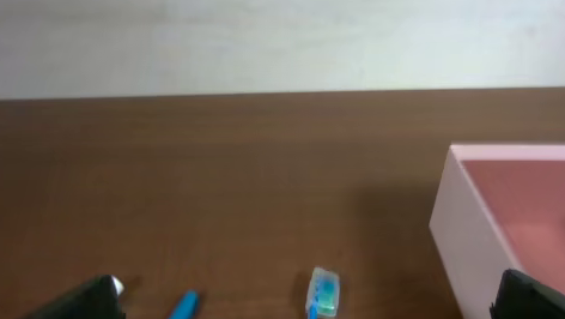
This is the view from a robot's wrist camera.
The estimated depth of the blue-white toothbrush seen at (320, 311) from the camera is 28.5 centimetres.
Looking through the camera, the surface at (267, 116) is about 56.1 centimetres away.
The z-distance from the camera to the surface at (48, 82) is 61.6 centimetres.
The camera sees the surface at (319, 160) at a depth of 46.7 centimetres.
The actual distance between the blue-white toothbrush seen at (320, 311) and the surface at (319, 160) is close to 21.4 centimetres.
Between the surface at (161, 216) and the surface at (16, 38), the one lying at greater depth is the surface at (16, 38).
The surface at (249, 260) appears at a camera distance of 34.2 centimetres.
